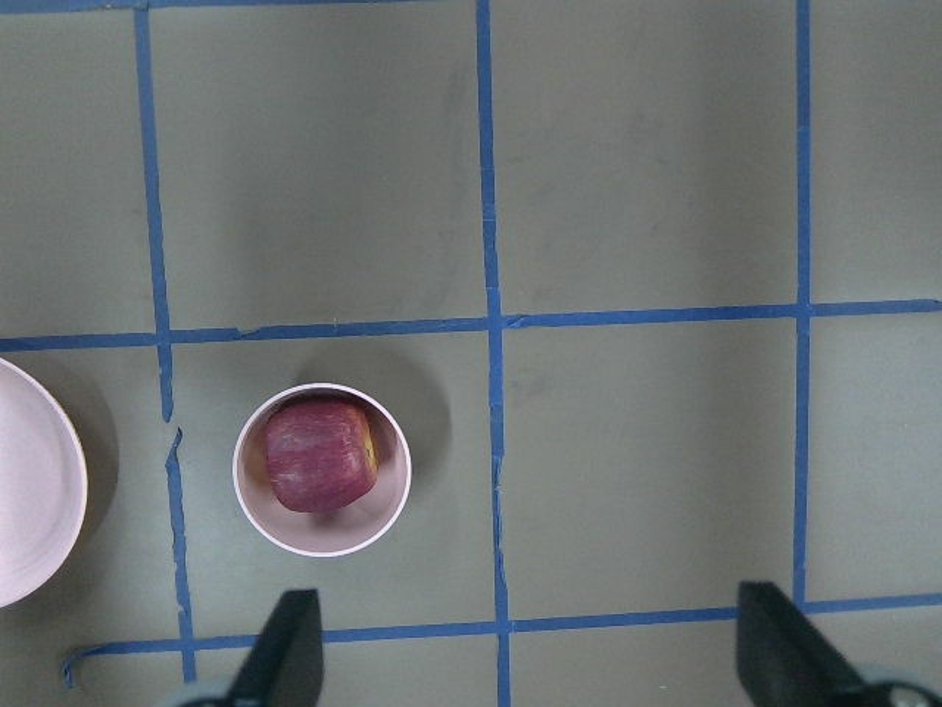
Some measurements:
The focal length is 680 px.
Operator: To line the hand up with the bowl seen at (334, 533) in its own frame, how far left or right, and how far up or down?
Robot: Left: 0.113 m and down: 0.101 m
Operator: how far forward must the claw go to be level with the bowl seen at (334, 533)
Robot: 0.313 m
